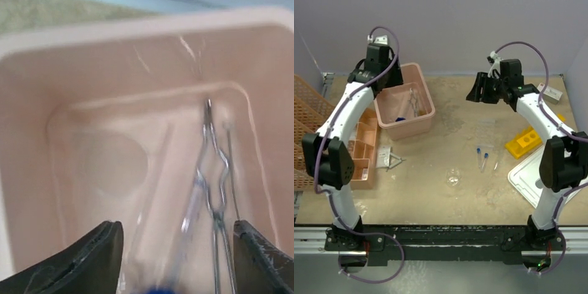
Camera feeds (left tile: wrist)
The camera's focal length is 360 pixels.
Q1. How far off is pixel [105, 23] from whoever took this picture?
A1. 22.2 centimetres

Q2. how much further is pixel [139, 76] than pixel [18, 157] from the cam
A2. 3.8 centimetres

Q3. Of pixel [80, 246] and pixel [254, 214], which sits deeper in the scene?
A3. pixel [254, 214]

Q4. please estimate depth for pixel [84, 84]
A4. 28.0 centimetres

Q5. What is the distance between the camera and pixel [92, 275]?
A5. 10.0 centimetres

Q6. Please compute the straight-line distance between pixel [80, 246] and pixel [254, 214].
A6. 26.3 centimetres

